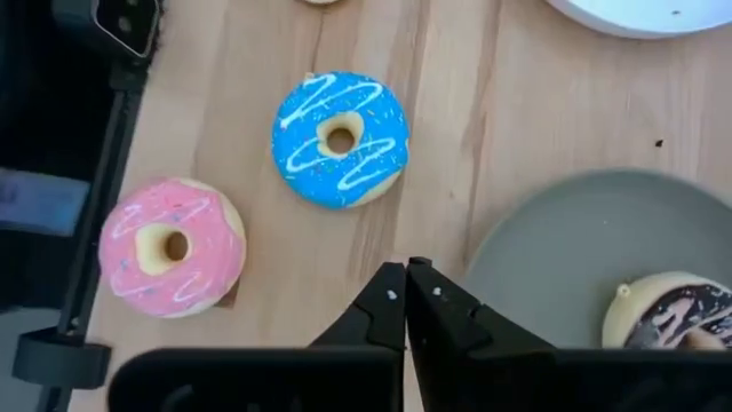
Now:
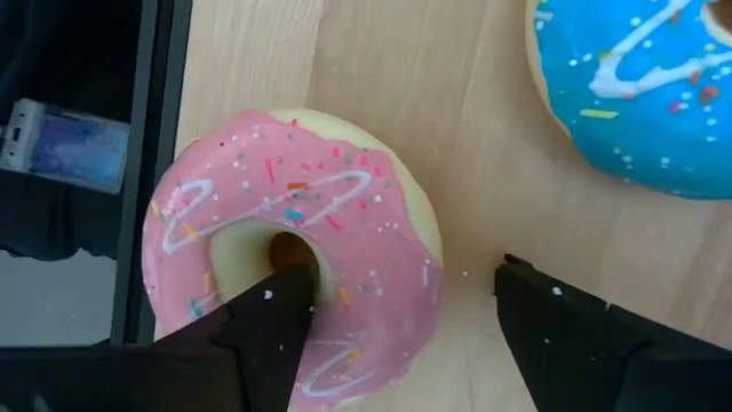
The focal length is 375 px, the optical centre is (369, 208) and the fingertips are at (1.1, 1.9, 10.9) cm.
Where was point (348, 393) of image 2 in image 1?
[197, 298]
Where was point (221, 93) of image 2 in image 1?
[148, 170]
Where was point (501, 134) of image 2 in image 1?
[274, 188]
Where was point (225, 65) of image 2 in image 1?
[151, 158]
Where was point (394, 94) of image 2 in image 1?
[230, 171]
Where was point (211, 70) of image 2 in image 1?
[144, 160]
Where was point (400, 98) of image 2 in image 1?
[232, 172]
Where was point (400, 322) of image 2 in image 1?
[220, 259]
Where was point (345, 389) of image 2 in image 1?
[196, 295]
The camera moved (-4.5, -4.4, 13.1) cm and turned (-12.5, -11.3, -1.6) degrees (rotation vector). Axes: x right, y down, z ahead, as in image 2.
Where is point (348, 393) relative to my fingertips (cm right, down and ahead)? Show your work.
Same point in image 1: (197, 298)
Lens distortion: small
Without the rotation = (197, 298) rotated by (12.5, 11.3, 1.6) degrees = (282, 208)
Shift in y = 208 - 393 = -185 px
Pixels from centre = 208 - 208 = 0 px
Depth = (focal length × move down - pixels from centre × move ahead) / shift = (375 × (-4.4) - 0 × 13.1) / (-185) = (-1650 - 0) / (-185) = -1650 / (-185) = 8.9 cm
Right of the camera = (x - centre x) × depth / focal length = (348 - 369) × 8.9 / 375 = -0.5 cm
Down from the camera = (y - centre y) × depth / focal length = (393 - 208) × 8.9 / 375 = 4.4 cm
Offset = (right, down, depth) - fingertips = (-0.5, 4.4, 8.9) - (1.1, 1.9, 10.9) = (-1.6, 2.5, -2.0) cm
Is that point where the fingertips would close? maybe
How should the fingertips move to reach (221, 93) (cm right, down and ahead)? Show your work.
Same point in image 1: (148, 170)
Lens distortion: small, but there's too little parallax to triangulate reliably
Depth ≈ 10.6 cm
Right of the camera = (x - centre x) × depth / focal length = (221 - 369) × 10.6 / 375 = -4.2 cm
Down from the camera = (y - centre y) × depth / focal length = (93 - 208) × 10.6 / 375 = -3.3 cm
Offset = (right, down, depth) - fingertips = (-4.2, -3.3, 10.6) - (1.1, 1.9, 10.9) = (-5.3, -5.2, -0.3) cm
Is that point where the fingertips would close? no
